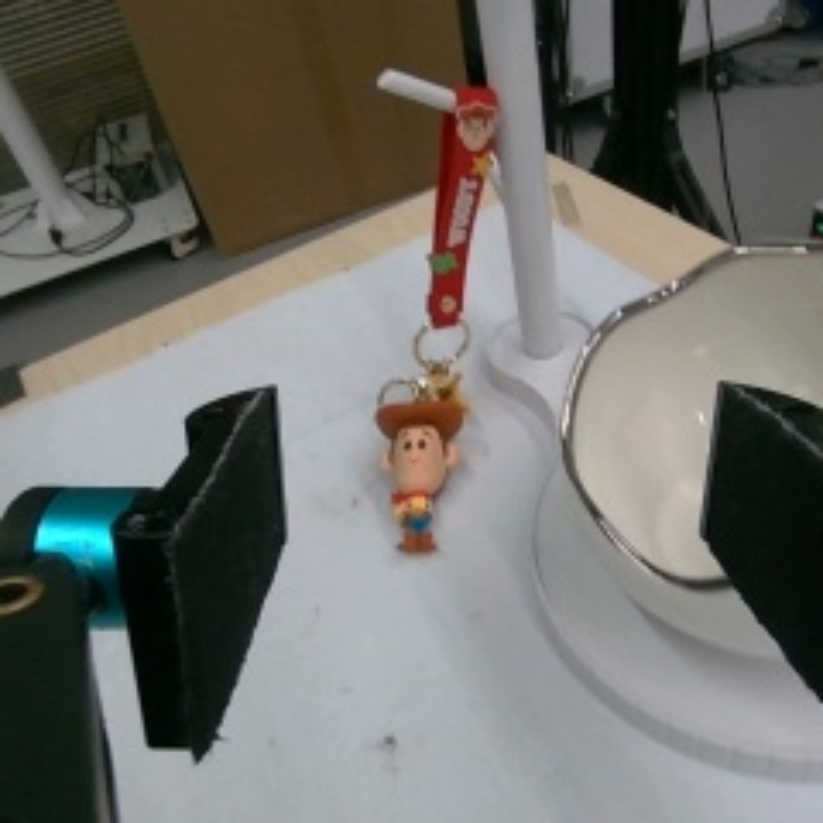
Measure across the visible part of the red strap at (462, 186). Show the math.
Real span ≈ 10.6 cm
Edges: (449, 325), (473, 86)
Span in the image = sqrt((473 - 449)^2 + (325 - 86)^2) = 240 px
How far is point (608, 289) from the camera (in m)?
0.427
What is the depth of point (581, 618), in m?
0.265
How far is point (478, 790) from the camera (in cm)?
24.2
